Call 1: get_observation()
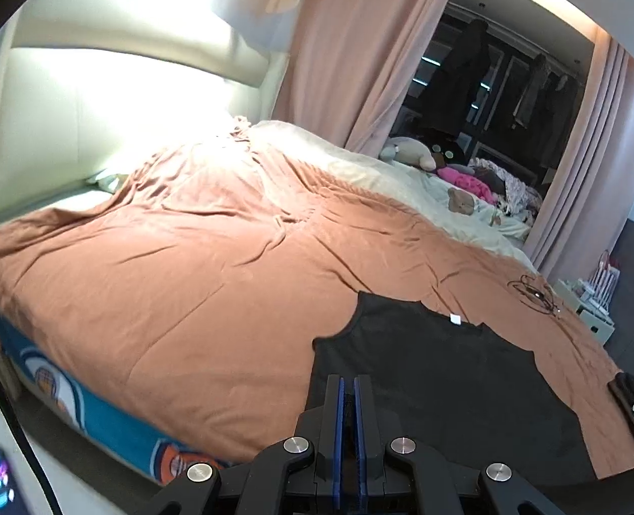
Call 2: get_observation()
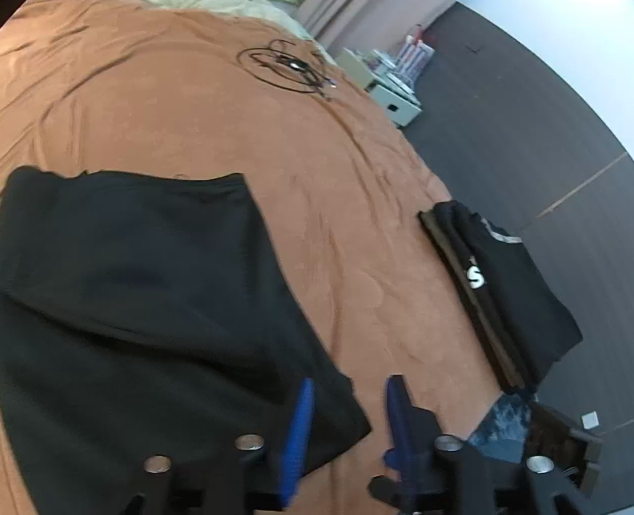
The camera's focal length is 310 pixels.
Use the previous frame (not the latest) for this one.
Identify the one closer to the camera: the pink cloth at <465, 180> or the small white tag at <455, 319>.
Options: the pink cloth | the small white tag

the small white tag

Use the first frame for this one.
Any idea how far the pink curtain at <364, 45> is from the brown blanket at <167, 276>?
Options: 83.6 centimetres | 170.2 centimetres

170.2 centimetres

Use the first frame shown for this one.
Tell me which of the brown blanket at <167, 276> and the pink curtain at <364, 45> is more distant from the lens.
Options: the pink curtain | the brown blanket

the pink curtain

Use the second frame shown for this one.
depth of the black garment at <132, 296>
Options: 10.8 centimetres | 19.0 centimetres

19.0 centimetres

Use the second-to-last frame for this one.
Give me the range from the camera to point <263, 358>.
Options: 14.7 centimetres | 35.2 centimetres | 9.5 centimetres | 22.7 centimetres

35.2 centimetres

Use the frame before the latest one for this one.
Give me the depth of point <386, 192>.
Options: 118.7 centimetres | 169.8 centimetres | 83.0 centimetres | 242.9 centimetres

118.7 centimetres

